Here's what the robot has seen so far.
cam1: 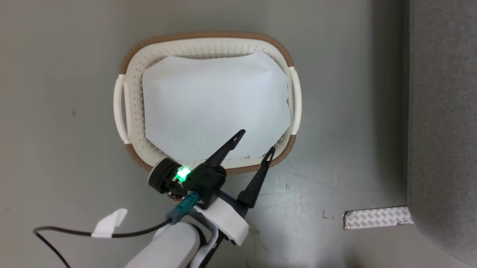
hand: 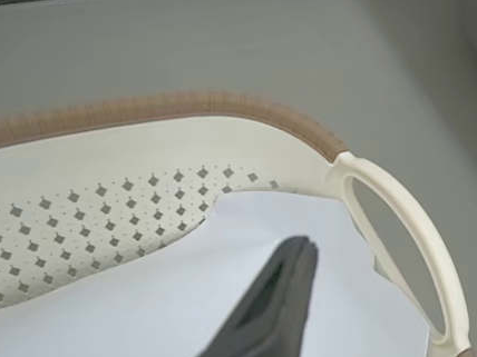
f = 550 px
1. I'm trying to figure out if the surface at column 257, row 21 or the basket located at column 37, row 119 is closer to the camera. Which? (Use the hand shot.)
basket located at column 37, row 119
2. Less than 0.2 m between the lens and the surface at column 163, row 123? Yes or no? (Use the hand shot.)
No
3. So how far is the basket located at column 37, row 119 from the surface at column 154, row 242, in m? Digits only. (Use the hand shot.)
0.115
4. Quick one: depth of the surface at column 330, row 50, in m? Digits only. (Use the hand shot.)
0.540
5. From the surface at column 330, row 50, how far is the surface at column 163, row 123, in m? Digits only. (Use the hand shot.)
0.296
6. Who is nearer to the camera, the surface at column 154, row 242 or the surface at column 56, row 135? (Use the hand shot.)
surface at column 56, row 135
